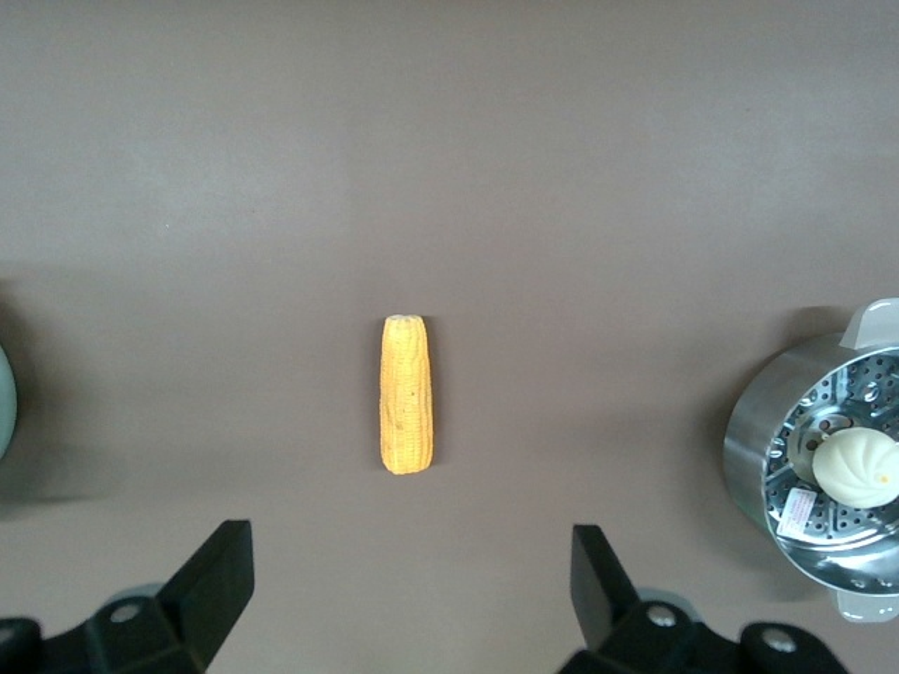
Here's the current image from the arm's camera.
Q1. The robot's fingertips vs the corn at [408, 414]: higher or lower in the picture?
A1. lower

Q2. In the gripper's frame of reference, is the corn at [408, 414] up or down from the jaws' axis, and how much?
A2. down: 5.1 cm

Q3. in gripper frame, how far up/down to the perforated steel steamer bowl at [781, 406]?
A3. down: 3.7 cm

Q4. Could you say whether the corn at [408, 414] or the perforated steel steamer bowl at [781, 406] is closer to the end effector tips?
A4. the corn

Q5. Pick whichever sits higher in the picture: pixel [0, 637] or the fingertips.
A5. the fingertips

